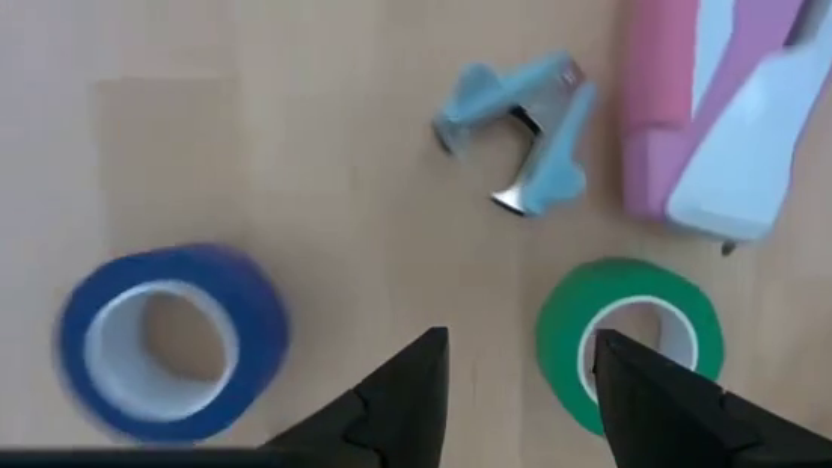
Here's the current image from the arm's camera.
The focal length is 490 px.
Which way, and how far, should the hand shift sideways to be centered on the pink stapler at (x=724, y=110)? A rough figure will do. 6 centimeters to the right
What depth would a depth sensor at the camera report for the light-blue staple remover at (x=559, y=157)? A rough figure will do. Around 16 centimeters
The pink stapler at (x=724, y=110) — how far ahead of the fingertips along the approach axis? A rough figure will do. Around 5 centimeters
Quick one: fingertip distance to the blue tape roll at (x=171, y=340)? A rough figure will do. Around 14 centimeters
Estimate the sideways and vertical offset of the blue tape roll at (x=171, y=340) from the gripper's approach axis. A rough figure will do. 12 centimeters to the left and 3 centimeters down
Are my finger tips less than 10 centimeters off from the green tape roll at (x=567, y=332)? Yes
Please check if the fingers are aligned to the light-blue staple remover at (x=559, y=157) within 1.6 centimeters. No
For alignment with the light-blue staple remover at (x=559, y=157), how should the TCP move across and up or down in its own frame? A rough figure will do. 1 centimeter to the right and 3 centimeters up
